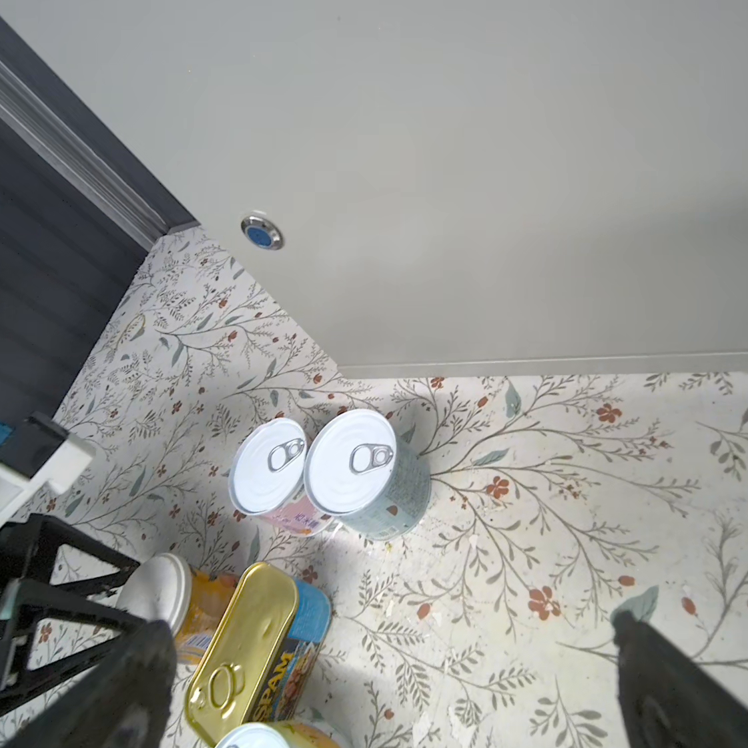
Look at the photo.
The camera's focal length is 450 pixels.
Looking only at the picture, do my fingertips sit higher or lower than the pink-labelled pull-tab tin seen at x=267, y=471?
lower

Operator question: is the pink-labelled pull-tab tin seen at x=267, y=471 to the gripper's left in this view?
yes

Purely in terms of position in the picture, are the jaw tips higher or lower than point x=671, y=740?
higher

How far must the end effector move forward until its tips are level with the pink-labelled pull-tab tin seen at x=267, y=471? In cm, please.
roughly 22.5 centimetres

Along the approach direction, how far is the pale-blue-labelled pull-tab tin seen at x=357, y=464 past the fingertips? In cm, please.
roughly 19.7 centimetres

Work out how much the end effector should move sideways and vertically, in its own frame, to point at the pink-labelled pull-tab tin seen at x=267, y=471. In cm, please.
left: 9.8 centimetres / down: 12.2 centimetres

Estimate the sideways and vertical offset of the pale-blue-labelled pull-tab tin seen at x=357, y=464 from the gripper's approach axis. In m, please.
left: 0.025 metres / down: 0.097 metres

